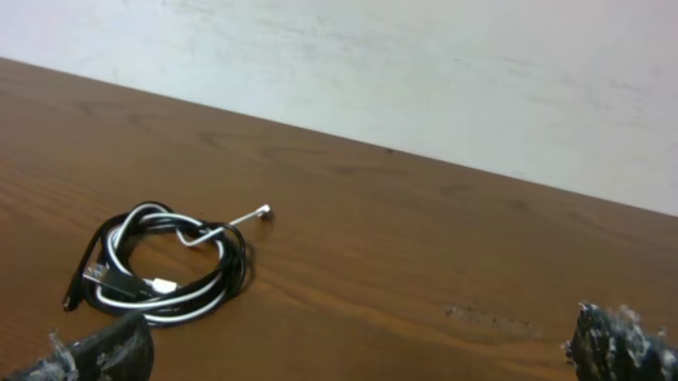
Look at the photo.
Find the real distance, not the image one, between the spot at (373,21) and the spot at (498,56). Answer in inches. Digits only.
6.5
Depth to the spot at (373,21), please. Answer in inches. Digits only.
21.7
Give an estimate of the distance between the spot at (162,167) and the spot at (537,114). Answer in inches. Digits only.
18.5
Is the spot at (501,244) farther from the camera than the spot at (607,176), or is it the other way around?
spot at (607,176)
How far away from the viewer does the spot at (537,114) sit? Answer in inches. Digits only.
21.3
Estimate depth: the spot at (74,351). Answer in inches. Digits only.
3.0
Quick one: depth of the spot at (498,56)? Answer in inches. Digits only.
20.7
